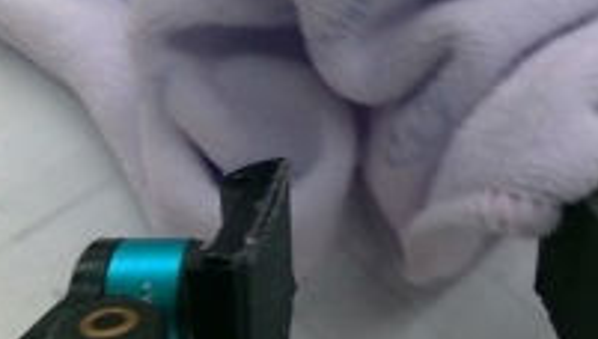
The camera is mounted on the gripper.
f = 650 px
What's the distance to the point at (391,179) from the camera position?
104 millimetres.

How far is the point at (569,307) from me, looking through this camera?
86 millimetres.

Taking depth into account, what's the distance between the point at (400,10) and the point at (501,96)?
20 millimetres.

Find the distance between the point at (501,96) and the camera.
90 millimetres.

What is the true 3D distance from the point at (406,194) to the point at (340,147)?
16 millimetres.

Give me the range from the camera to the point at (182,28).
110 millimetres.

